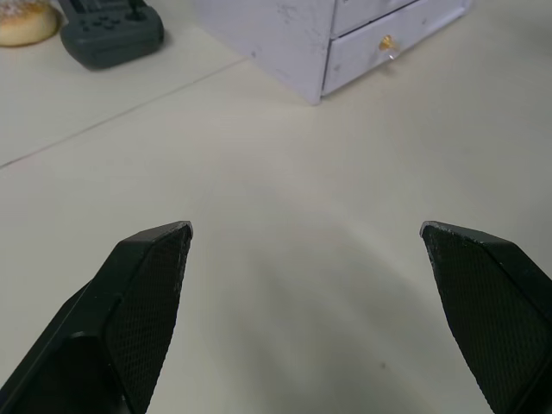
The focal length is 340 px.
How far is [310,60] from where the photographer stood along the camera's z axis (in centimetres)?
29.1

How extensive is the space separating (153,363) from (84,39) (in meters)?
0.348

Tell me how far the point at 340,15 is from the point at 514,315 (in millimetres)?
249

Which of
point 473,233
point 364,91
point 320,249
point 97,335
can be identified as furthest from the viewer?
point 364,91

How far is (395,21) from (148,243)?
1.066 feet

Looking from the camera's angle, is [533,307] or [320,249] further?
[320,249]

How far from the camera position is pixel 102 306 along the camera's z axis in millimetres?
58

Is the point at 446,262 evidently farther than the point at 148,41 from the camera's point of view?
No

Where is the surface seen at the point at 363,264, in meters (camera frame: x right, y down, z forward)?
(0.055, 0.037, 0.213)

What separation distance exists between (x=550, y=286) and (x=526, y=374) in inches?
0.66

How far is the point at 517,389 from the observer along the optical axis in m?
0.063

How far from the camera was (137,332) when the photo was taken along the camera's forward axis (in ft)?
0.212

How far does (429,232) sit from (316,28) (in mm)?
224

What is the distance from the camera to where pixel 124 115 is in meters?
0.323

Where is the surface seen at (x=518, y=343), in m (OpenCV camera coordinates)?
(0.046, 0.026, 0.063)

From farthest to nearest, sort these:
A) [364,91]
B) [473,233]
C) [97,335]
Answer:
1. [364,91]
2. [473,233]
3. [97,335]

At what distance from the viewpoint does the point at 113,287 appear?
2.43 inches

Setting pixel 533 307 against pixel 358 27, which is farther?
pixel 358 27

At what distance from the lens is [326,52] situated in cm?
27.2

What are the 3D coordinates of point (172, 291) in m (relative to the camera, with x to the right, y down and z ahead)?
(-0.026, 0.021, 0.084)

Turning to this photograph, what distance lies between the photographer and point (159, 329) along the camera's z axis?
0.075 meters

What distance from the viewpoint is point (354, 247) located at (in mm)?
226

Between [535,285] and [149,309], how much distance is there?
7.6 centimetres
